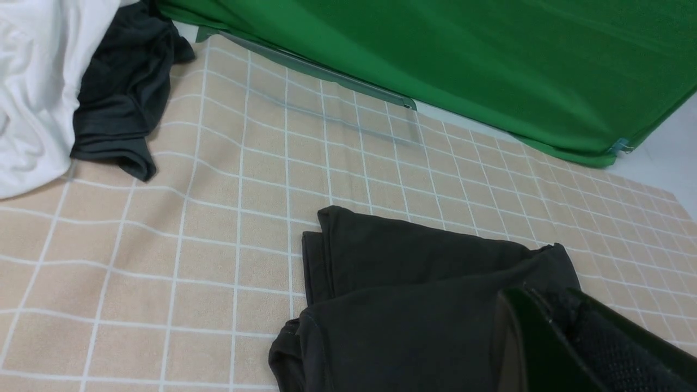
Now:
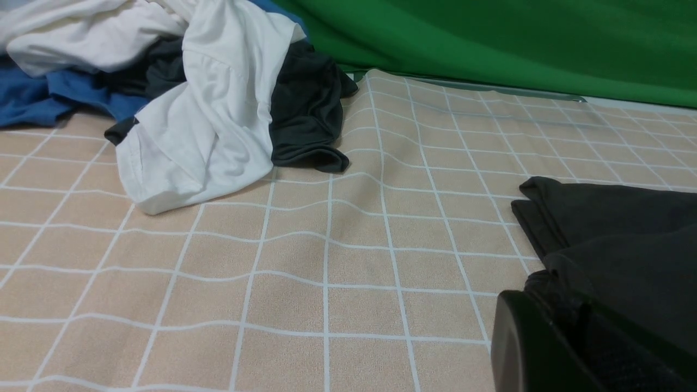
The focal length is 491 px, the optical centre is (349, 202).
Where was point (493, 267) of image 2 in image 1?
[263, 305]
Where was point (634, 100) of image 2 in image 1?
[457, 113]
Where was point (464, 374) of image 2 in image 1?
out of view
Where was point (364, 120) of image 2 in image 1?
[190, 107]
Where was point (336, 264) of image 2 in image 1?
[114, 296]
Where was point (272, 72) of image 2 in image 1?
[87, 49]
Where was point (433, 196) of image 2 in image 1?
[234, 216]
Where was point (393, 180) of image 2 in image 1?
[201, 191]
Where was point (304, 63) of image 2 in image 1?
[130, 35]
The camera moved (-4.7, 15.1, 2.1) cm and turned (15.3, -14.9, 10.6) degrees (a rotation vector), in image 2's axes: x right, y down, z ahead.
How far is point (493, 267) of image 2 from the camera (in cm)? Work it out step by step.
In image 1: (263, 305)
Lens distortion: small
Without the rotation = (263, 305) rotated by (-15.3, 14.9, -10.6) degrees = (425, 456)
Parallax in y = 456 − 267 = 189 px
Pixels from centre = 456 − 202 = 254 px
Depth = (focal length × move down − pixels from centre × move ahead) / parallax = (491 × 15.1 − 254 × 2.1) / 189 = (7414.1 − 533.4) / 189 = 6880.7 / 189 = 36.4 cm
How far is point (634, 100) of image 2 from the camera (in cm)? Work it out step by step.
In image 1: (457, 113)
Lens distortion: small
Without the rotation = (457, 113) rotated by (-15.3, 14.9, -10.6) degrees = (591, 211)
Parallax in y = 211 − 100 = 111 px
Pixels from centre = 211 − 202 = 9 px
Depth = (focal length × move down − pixels from centre × move ahead) / parallax = (491 × 15.1 − 9 × 2.1) / 111 = (7414.1 − 18.9) / 111 = 7395.2 / 111 = 66.6 cm
